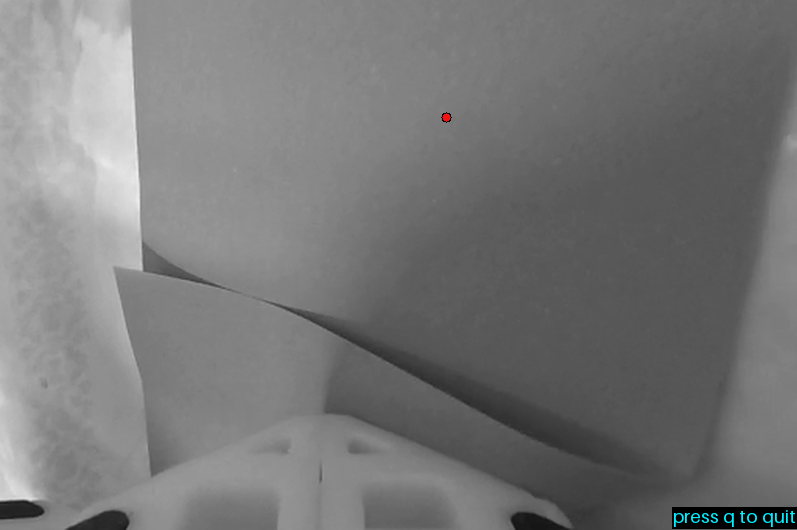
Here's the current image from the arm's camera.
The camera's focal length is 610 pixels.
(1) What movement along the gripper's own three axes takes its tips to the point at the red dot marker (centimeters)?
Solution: 1.4 centimetres right / 5.1 centimetres up / 0.3 centimetres forward
